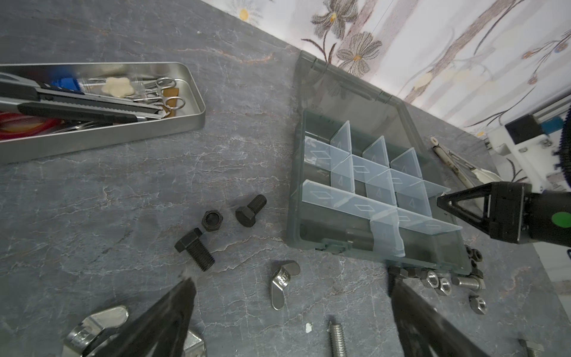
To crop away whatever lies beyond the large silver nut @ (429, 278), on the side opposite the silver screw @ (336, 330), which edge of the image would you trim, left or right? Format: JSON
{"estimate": "right"}
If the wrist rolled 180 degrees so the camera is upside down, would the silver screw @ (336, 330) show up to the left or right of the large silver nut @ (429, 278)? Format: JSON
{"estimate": "right"}
